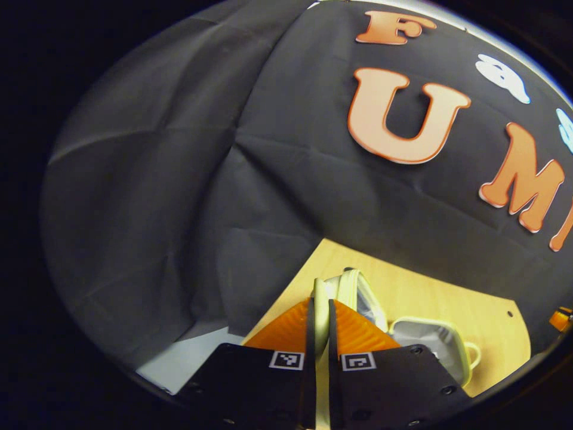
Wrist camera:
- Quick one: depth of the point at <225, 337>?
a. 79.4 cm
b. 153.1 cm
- a. 79.4 cm
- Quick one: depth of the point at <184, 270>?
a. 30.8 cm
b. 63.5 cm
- b. 63.5 cm
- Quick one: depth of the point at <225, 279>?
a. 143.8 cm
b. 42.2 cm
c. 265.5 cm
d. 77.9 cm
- d. 77.9 cm
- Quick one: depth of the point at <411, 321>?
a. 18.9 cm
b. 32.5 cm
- b. 32.5 cm
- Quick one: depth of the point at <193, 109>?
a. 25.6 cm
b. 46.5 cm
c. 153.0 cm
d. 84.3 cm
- b. 46.5 cm
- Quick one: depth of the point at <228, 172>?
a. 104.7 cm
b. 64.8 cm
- b. 64.8 cm
